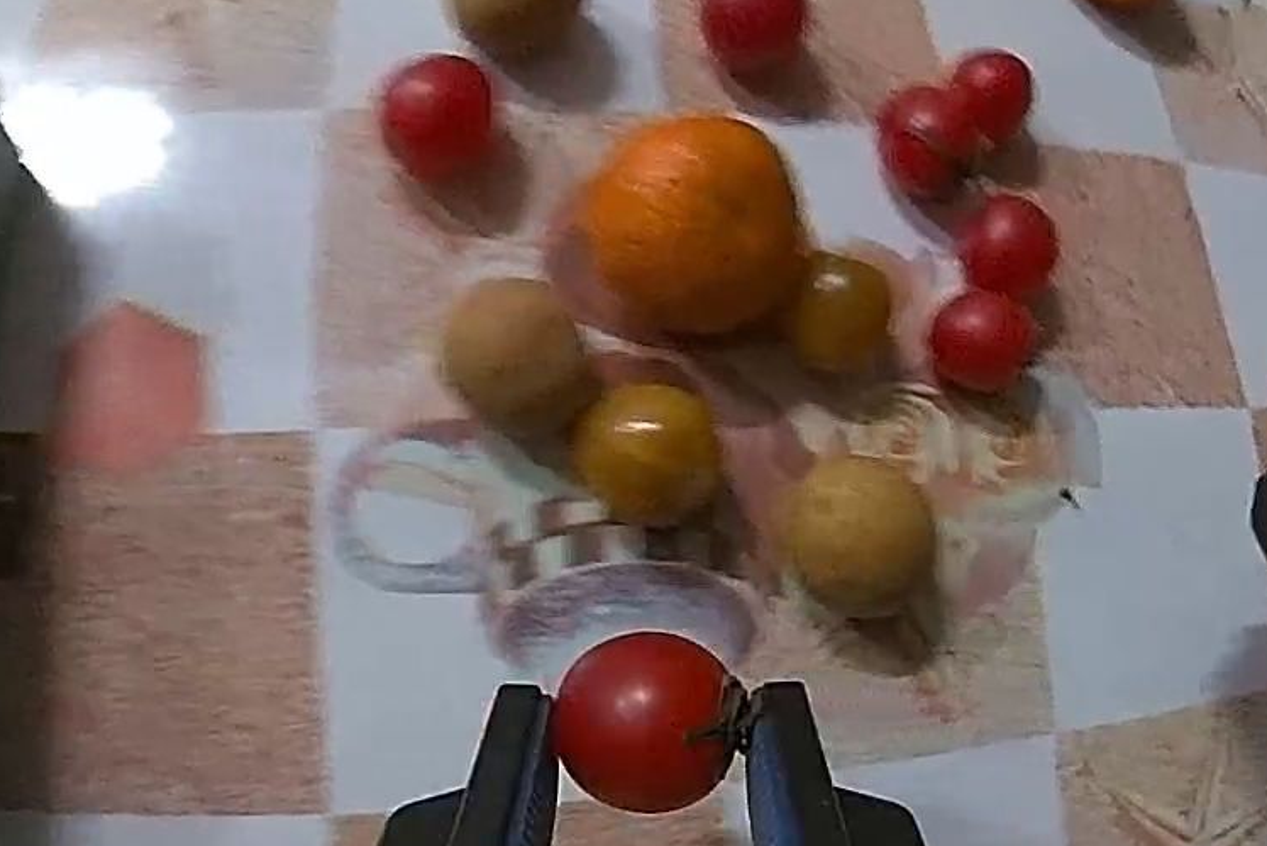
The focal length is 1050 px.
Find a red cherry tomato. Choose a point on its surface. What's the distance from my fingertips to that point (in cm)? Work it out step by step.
Where the fingertips would meet: pixel (650, 717), depth ~ 13.1 cm
Red cherry tomato: pixel (646, 707), depth ~ 11.5 cm
Forward = object depth - fingertip depth = 11.5 - 13.1 = -1.6 cm
Right of the fingertips ~ 0.0 cm
Down from the fingertips ~ -0.5 cm
Distance = sqrt(forward**2 + right**2 + down**2) = sqrt((-1.6)**2 + 0.0**2 + (-0.5)**2) = 1.7 cm
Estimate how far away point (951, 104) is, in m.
0.193
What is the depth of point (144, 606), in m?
0.156
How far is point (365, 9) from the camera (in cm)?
19.3
